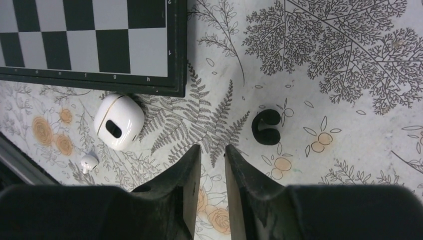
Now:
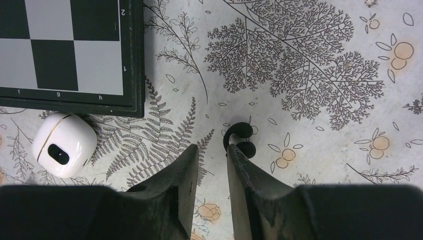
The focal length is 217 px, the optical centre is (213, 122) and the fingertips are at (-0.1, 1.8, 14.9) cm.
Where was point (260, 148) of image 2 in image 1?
[295, 131]
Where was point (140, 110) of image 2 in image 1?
[181, 90]
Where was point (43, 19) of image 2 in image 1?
[105, 11]
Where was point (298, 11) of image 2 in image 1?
out of view
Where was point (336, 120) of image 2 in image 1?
[381, 103]
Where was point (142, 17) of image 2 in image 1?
[186, 5]
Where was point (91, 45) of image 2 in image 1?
[142, 33]
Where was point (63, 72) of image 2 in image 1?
[119, 57]
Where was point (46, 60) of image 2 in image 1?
[106, 47]
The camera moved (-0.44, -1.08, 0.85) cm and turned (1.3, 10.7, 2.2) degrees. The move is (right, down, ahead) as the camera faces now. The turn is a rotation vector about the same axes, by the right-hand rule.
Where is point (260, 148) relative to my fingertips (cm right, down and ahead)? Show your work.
Same point in image 1: (295, 131)
Lens distortion: small
With the camera's turn undone = (295, 131) rotated by (-1.3, -10.7, -2.2) degrees = (252, 133)
Disparity in y = 133 - 148 = -15 px
Pixels from centre = 133 - 122 = 11 px
Depth = (focal length * move down - pixels from centre * move ahead) / disparity = (217 * (-1.08) - 11 * 0.85) / (-15) = (-234.36 - 9.35) / (-15) = -243.71 / (-15) = 16.2 cm
Right of the camera = (x - centre x) * depth / focal length = (260 - 213) * 16.2 / 217 = 3.5 cm
Down from the camera = (y - centre y) * depth / focal length = (148 - 122) * 16.2 / 217 = 1.9 cm
Offset = (right, down, depth) - fingertips = (3.5, 1.9, 16.2) - (-0.1, 1.8, 14.9) = (3.6, 0.1, 1.3) cm
Between the fingers? maybe
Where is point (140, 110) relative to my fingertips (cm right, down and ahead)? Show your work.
Same point in image 1: (181, 90)
Lens distortion: small
With the camera's turn undone = (181, 90) rotated by (-1.3, -10.7, -2.2) degrees = (137, 96)
Disparity in y = 96 - 110 = -14 px
Pixels from centre = 96 - 122 = -26 px
Depth = (focal length * move down - pixels from centre * move ahead) / disparity = (217 * (-1.08) - (-26) * 0.85) / (-14) = (-234.36 - (-22.1)) / (-14) = -212.26 / (-14) = 15.2 cm
Right of the camera = (x - centre x) * depth / focal length = (140 - 213) * 15.2 / 217 = -5.1 cm
Down from the camera = (y - centre y) * depth / focal length = (110 - 122) * 15.2 / 217 = -0.8 cm
Offset = (right, down, depth) - fingertips = (-5.1, -0.8, 15.2) - (-0.1, 1.8, 14.9) = (-5.0, -2.6, 0.3) cm
Between the fingers? no
